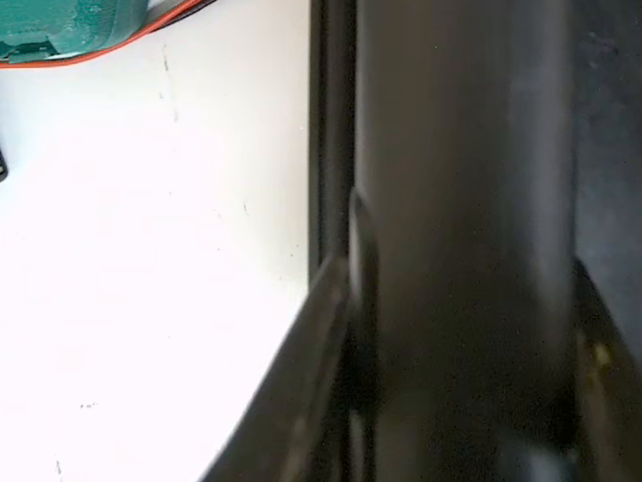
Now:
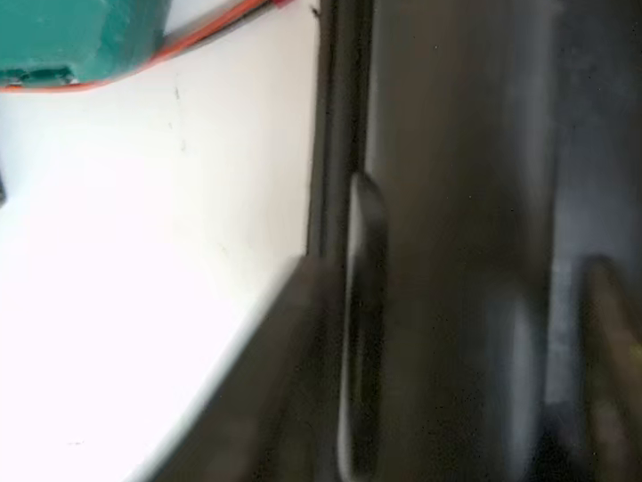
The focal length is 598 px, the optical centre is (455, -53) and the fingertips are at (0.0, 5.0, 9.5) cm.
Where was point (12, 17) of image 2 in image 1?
out of view
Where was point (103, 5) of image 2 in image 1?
out of view
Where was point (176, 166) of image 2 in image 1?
[174, 137]
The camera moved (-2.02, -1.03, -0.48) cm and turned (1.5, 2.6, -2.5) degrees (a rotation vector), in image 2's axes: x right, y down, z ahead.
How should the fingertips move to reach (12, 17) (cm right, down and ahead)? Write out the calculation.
In image 1: out of view, so can't triangulate
Depth ≈ 20.6 cm
Right of the camera = (x - centre x) * depth / focal length = (12 - 455) * 20.6 / 598 = -15.3 cm
Down from the camera = (y - centre y) * depth / focal length = (17 - (-53)) * 20.6 / 598 = 2.4 cm
From the fingertips = (right, down, depth) - fingertips = (-15.3, 2.4, 20.6) - (0.0, 5.0, 9.5) = (-15.3, -2.6, 11.1) cm
Is that point where the fingertips would close? no
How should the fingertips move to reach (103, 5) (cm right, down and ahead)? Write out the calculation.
In image 1: out of view, so can't triangulate
Depth ≈ 21.1 cm
Right of the camera ≈ -12.5 cm
Down from the camera ≈ 1.9 cm
From the fingertips = (right, down, depth) - fingertips = (-12.5, 1.9, 21.1) - (0.0, 5.0, 9.5) = (-12.5, -3.1, 11.6) cm
Is that point where the fingertips would close? no
